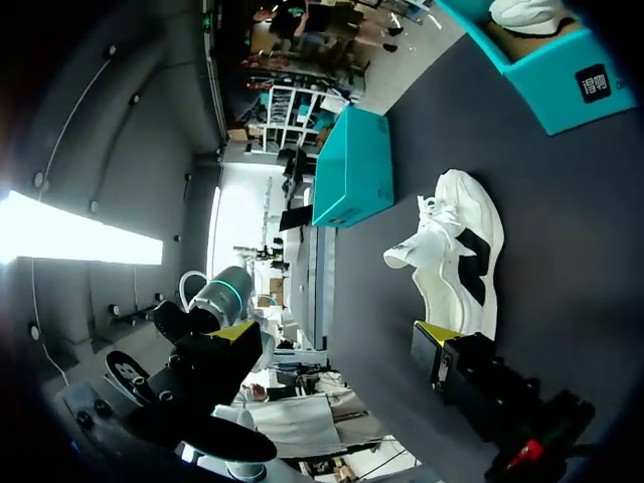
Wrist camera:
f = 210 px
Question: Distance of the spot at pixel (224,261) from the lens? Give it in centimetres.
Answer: 417.3 cm

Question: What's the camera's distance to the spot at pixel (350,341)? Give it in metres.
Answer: 0.759 m

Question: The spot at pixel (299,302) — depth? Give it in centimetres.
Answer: 198.3 cm

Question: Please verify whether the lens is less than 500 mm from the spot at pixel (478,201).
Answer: Yes

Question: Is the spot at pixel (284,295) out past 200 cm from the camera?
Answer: Yes

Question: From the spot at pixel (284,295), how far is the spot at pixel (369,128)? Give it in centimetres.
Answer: 421.9 cm

